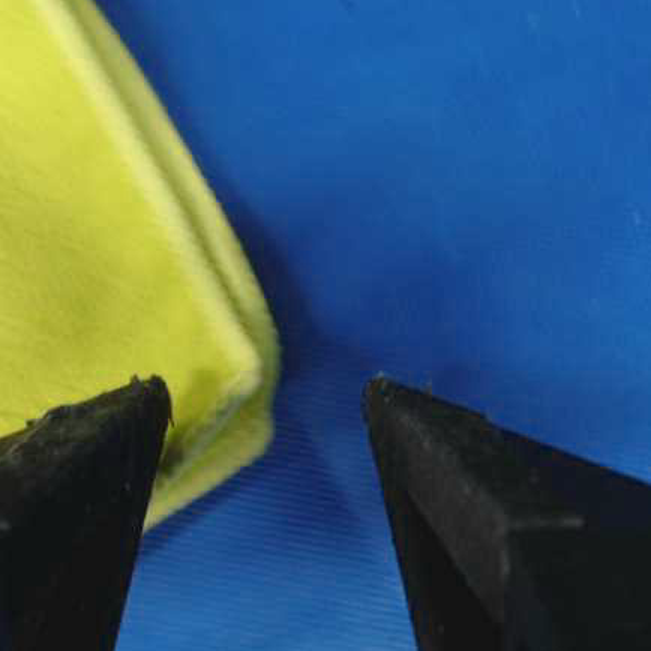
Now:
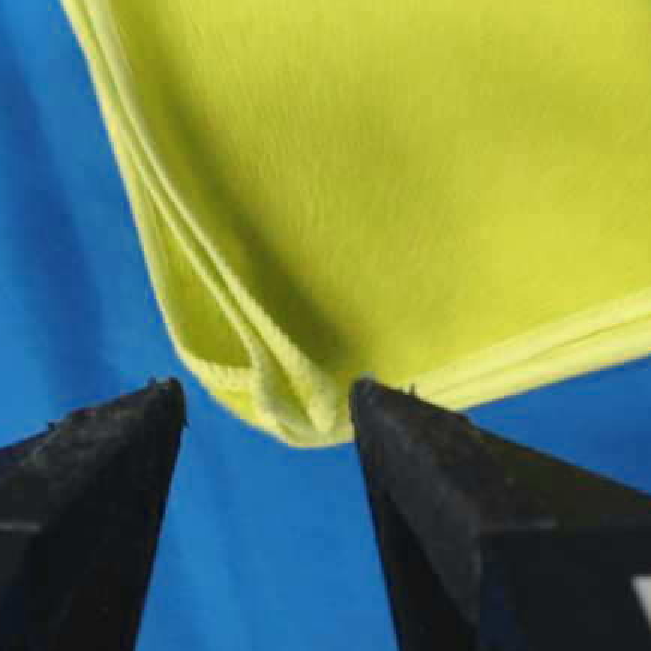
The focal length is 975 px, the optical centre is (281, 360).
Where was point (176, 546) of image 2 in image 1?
out of view
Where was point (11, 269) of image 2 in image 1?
out of view
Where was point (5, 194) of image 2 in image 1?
out of view
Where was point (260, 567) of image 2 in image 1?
out of view
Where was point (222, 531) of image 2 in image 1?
out of view
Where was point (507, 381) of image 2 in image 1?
out of view
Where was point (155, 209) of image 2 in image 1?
out of view
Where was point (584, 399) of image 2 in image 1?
out of view
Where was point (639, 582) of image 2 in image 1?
on the gripper
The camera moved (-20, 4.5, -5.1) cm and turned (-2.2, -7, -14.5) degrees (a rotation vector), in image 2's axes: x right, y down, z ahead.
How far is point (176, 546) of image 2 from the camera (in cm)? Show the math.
Match in image 1: out of view, so can't triangulate
Depth by eye ≈ 26.3 cm
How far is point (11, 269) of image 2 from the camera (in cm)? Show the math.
Match in image 1: out of view, so can't triangulate
Depth by eye ≈ 26.7 cm
